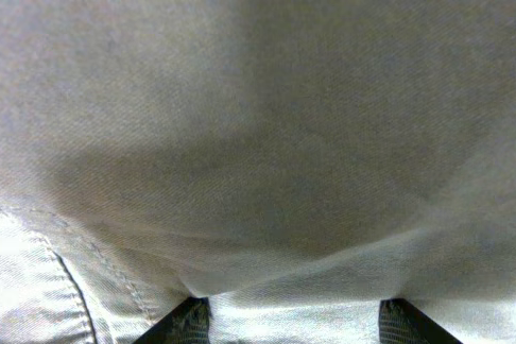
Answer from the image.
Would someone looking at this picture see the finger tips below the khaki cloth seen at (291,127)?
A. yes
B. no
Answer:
A
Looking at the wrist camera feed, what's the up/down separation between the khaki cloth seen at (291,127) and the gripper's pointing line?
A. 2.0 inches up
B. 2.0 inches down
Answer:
A
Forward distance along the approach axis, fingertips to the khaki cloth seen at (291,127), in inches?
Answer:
0.4 inches
